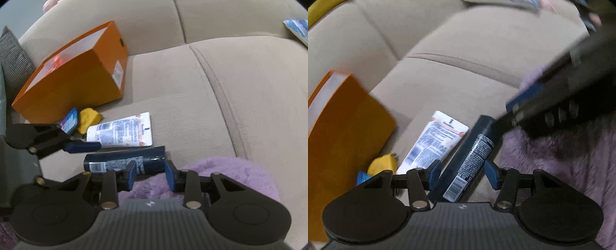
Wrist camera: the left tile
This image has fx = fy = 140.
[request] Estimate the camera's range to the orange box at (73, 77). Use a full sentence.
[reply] The orange box at (73, 77) lies at roughly 0.201 meters from the camera.
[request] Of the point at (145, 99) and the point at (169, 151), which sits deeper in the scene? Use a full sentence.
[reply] As for the point at (145, 99) and the point at (169, 151), the farther away is the point at (145, 99).
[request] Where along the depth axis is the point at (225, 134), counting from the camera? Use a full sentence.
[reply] The camera sees the point at (225, 134) at a depth of 0.197 meters.
